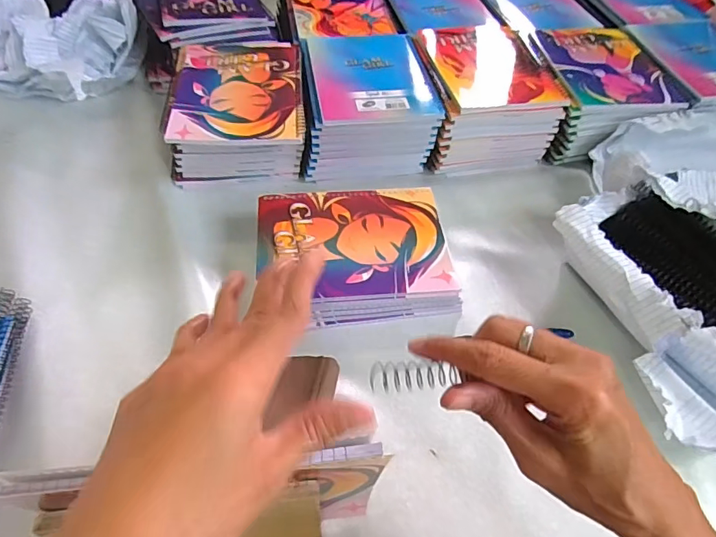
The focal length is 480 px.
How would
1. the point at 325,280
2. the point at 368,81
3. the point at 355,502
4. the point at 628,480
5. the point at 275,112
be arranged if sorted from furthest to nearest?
the point at 368,81, the point at 275,112, the point at 325,280, the point at 355,502, the point at 628,480

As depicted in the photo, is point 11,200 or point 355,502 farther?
point 11,200

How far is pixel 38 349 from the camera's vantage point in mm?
441

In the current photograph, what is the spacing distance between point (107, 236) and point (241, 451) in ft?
1.486

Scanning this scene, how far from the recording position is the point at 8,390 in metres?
0.414

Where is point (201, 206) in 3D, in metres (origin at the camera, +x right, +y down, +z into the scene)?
(-0.191, -0.076, 0.581)

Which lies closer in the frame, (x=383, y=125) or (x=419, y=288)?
(x=419, y=288)

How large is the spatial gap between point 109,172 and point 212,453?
0.552 m

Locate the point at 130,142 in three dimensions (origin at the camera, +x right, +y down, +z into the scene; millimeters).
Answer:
(-312, -174, 652)

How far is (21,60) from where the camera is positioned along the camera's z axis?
2.102ft

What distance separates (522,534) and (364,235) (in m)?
0.303

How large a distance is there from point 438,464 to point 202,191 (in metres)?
0.421

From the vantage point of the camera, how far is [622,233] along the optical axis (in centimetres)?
51.7

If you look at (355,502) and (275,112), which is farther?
(275,112)

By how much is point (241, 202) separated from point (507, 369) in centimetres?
44.5

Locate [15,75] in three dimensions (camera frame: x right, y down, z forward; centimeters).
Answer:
(-47.4, -26.7, 65.7)

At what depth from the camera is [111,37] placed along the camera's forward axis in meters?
0.691

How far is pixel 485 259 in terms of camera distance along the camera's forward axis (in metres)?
0.569

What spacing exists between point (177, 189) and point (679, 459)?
1.989 ft

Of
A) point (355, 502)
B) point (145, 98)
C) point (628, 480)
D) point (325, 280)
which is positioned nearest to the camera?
point (628, 480)

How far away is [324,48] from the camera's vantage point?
66.0 centimetres

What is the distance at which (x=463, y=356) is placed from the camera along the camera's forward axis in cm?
22.7

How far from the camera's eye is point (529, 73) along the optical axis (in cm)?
64.6
